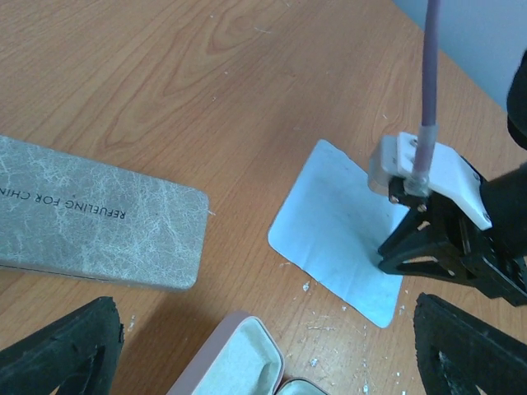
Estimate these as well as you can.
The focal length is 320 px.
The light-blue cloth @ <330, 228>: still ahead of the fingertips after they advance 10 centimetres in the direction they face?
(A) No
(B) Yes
(B) Yes
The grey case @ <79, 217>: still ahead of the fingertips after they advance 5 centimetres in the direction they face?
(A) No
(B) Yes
(B) Yes
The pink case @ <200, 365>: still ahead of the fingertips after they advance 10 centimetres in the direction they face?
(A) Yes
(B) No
(B) No
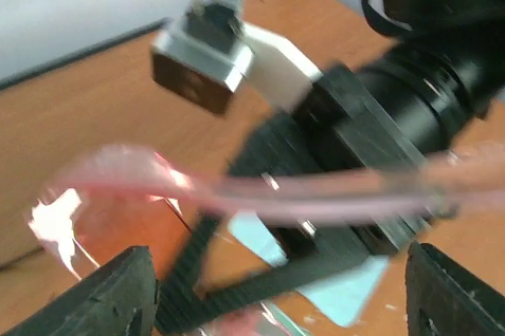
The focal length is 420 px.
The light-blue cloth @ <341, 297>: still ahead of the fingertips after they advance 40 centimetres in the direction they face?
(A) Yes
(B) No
(B) No
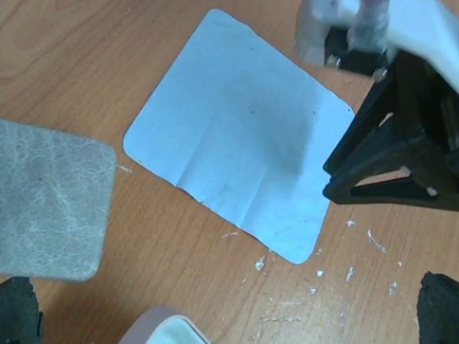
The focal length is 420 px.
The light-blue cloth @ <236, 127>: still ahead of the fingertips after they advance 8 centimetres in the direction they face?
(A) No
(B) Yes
(B) Yes
